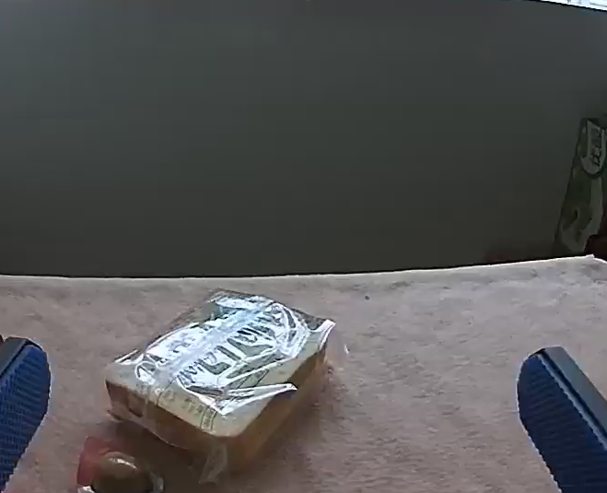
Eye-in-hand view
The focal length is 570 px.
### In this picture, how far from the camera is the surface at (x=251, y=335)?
30.2 centimetres.

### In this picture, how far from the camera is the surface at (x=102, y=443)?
27.2 centimetres.

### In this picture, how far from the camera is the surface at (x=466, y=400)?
31.2 centimetres.

